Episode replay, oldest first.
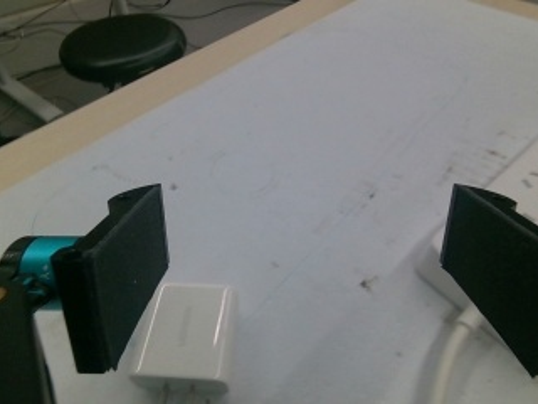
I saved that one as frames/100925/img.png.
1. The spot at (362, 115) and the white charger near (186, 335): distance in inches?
9.9 inches
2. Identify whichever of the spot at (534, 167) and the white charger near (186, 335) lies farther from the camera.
the spot at (534, 167)
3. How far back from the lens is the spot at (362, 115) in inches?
13.3 inches
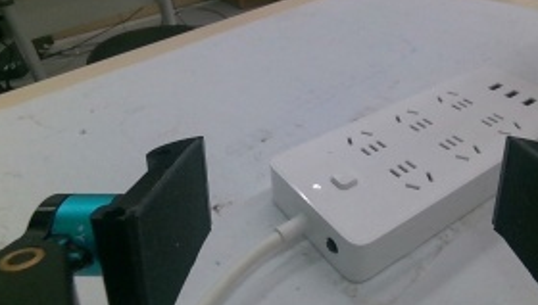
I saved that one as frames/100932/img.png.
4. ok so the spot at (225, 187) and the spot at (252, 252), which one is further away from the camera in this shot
the spot at (225, 187)
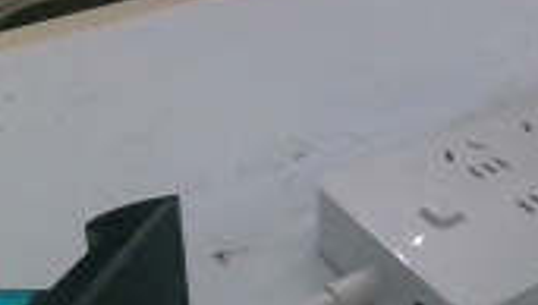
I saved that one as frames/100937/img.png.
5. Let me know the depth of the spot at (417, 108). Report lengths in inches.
13.8 inches
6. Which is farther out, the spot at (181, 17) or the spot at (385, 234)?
the spot at (181, 17)
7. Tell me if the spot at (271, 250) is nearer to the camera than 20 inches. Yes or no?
yes
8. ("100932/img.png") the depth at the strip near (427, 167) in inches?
9.2 inches
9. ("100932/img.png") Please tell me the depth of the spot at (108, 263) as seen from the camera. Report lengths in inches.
2.9 inches
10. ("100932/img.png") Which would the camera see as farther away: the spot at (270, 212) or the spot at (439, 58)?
the spot at (439, 58)
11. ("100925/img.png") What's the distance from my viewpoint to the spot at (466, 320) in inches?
7.6 inches
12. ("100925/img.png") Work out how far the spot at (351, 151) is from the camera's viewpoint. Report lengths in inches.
12.1 inches
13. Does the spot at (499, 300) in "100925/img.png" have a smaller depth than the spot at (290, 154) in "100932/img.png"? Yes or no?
yes
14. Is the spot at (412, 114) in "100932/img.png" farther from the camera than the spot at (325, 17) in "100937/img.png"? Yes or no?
no
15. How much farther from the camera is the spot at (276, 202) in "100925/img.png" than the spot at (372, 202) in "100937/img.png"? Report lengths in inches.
1.5 inches
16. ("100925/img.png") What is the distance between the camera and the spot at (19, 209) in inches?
10.3 inches
